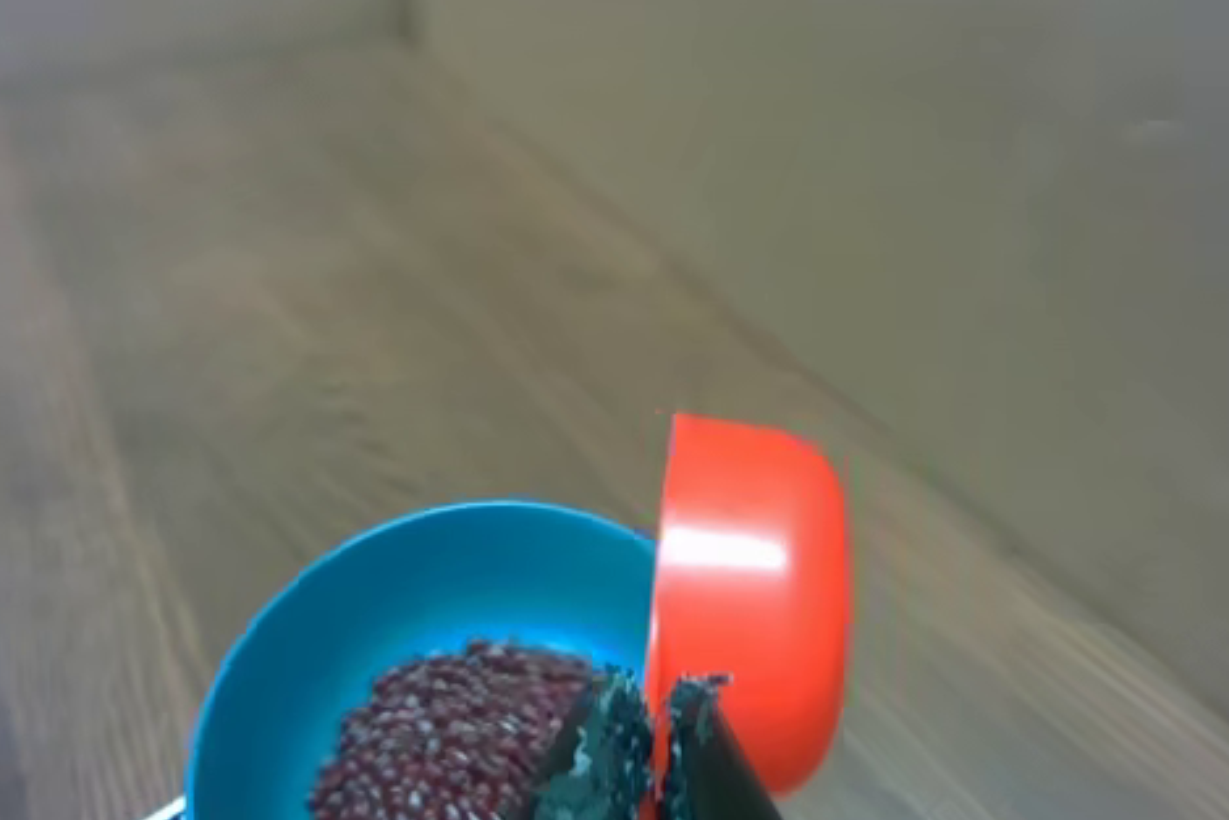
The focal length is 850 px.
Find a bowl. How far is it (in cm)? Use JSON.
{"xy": [509, 569], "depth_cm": 33.6}
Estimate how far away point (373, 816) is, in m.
0.285
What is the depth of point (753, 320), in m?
0.583
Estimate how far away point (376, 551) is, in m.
0.311
